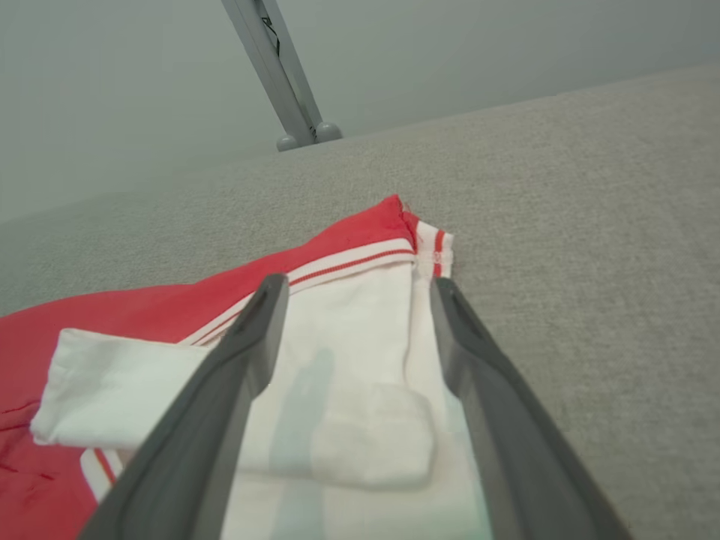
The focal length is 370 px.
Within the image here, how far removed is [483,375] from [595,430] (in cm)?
6.5

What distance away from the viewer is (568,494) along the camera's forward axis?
2.18 inches

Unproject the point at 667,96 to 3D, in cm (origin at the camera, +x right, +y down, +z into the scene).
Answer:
(19.4, -11.0, 22.2)

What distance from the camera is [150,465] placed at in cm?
5.8

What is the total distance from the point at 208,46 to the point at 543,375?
0.604 m

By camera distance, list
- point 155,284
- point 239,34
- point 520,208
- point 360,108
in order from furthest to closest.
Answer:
point 360,108 → point 239,34 → point 155,284 → point 520,208

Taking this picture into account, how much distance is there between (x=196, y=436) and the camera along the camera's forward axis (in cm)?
6.3

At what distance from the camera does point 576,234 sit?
0.528 feet

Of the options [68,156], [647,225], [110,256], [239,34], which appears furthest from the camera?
[68,156]

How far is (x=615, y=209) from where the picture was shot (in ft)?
0.539

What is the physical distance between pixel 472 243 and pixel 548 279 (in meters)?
0.038

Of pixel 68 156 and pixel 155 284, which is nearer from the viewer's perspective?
pixel 155 284

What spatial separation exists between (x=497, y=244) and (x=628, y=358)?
0.226 feet

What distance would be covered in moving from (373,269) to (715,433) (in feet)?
0.395

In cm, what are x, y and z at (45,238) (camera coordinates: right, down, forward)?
(-29.9, -3.0, 34.3)

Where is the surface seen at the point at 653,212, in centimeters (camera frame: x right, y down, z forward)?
(13.0, -2.5, 15.8)

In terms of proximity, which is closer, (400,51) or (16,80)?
(400,51)

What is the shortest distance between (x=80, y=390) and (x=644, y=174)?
0.261 m

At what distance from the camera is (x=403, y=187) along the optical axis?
222 mm

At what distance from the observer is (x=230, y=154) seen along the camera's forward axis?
0.658m

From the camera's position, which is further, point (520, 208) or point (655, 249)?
point (520, 208)

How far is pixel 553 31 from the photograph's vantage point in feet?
1.517

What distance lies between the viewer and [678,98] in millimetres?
216
